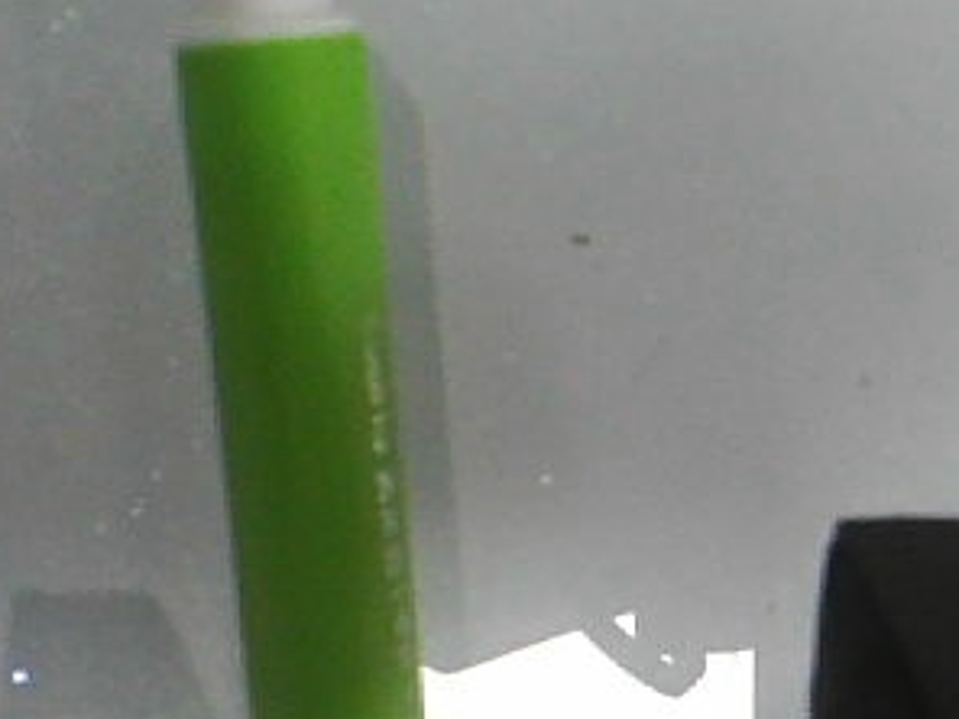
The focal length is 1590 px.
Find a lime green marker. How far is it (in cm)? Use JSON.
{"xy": [277, 76], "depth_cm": 12.4}
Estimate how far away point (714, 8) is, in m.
0.14
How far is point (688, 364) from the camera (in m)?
0.14
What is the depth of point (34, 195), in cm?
14.0
